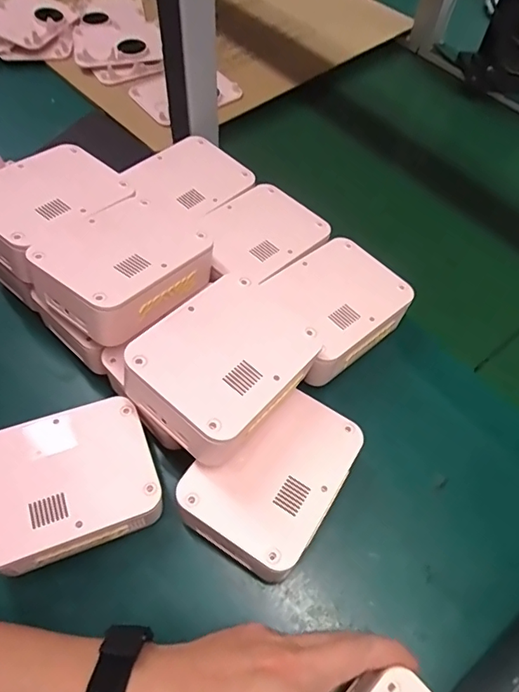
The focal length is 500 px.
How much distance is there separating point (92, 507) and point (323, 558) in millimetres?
180

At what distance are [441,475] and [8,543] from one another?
33.3 cm

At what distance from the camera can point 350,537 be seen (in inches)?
15.50

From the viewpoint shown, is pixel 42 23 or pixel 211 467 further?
pixel 42 23

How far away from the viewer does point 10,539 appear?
0.337 m

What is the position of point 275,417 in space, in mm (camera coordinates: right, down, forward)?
(13, 55, 385)

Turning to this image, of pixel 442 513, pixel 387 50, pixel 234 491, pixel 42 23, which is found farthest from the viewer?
pixel 387 50

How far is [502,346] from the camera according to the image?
492 millimetres

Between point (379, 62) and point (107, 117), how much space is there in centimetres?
40.2

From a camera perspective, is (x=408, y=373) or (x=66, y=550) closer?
(x=66, y=550)

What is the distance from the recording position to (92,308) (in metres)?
0.353

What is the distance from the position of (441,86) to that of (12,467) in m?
0.740

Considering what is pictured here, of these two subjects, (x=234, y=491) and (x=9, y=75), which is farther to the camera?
(x=9, y=75)

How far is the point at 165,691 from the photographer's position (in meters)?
0.265

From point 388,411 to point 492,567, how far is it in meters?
0.141

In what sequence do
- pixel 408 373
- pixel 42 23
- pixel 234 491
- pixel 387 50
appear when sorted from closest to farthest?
pixel 234 491
pixel 408 373
pixel 42 23
pixel 387 50

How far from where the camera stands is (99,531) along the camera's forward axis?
35.3cm

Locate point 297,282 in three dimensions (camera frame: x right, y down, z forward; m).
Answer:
(0.034, -0.057, 0.442)

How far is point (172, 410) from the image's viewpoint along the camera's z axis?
13.35 inches

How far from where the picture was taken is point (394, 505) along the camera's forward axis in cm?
40.4

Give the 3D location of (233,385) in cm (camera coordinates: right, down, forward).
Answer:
(-1.8, 2.7, 34.0)

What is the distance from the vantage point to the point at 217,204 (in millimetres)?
497

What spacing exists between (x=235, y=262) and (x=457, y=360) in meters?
0.232
